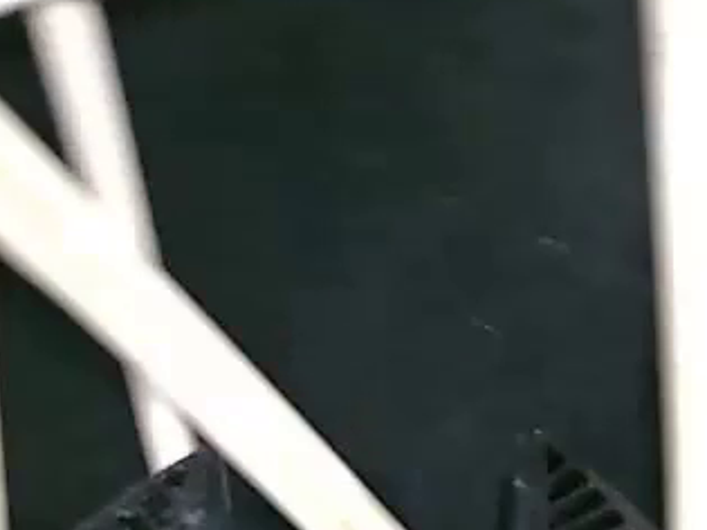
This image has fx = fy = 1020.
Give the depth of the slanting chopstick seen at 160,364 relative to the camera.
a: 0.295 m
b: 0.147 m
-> b
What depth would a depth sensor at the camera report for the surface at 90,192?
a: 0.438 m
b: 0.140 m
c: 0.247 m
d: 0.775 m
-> b
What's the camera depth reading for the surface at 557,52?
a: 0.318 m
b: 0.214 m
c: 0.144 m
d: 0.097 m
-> c
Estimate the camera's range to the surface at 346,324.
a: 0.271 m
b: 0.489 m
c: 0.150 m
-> c
